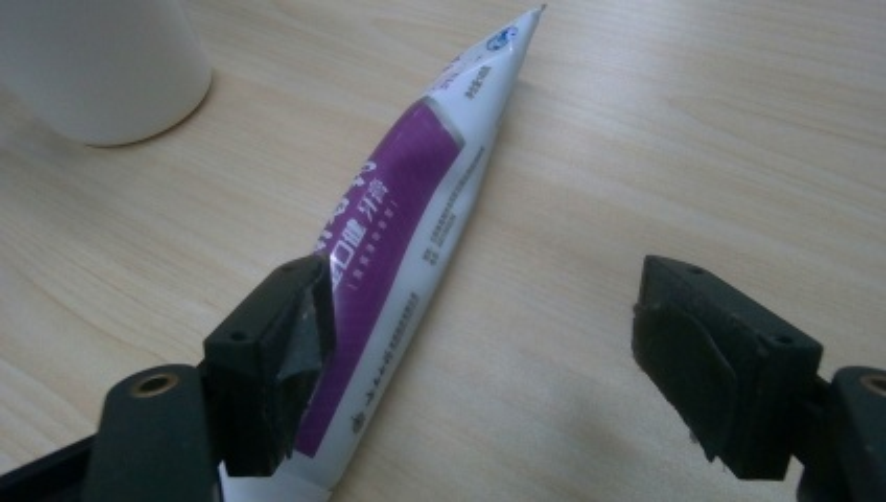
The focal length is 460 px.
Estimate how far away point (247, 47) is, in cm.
22.2
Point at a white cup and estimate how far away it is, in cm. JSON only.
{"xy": [105, 67], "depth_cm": 16.0}
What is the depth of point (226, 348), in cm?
6.0
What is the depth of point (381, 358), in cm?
11.5
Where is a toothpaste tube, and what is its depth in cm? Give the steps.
Position in the image: (389, 237)
Opposite edges: (327, 224), (439, 280)
Apparent span = √((439 − 327)² + (280 − 224)²) = 125 px
Real span ≈ 3.5 cm
Distance from the camera = focal length × real span / apparent span = 460 × 3.5 / 125 = 12.9 cm
